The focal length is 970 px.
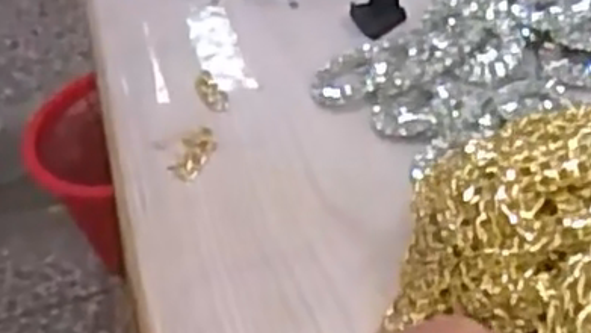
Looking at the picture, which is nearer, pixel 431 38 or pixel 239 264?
pixel 239 264

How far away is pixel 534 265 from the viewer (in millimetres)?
451

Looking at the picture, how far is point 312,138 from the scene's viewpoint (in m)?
0.616

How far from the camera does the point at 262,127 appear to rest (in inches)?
24.88

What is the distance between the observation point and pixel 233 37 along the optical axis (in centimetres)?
69.4

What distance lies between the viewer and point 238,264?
0.545 metres

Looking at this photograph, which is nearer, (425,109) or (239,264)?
(239,264)

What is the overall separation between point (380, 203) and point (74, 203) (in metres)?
0.840

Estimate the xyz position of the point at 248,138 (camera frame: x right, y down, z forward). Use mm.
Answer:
(-29, -18, 627)

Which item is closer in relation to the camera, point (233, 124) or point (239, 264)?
point (239, 264)

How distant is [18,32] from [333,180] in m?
1.534

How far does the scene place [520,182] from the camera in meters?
0.465

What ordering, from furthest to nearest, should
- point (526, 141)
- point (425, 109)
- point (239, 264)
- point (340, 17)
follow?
1. point (340, 17)
2. point (425, 109)
3. point (239, 264)
4. point (526, 141)

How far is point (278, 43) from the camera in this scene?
687mm

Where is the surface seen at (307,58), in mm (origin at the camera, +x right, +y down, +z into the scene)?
(9, -75, 672)

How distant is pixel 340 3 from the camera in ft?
2.300

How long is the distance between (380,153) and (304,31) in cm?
13.8

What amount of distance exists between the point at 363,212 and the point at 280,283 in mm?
64

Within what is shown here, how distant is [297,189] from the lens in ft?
1.925

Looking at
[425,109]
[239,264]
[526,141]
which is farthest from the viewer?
[425,109]

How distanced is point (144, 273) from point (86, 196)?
0.784 metres

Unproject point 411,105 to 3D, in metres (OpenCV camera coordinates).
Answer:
(0.074, -0.039, 0.611)

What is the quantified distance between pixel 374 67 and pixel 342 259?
0.154 meters
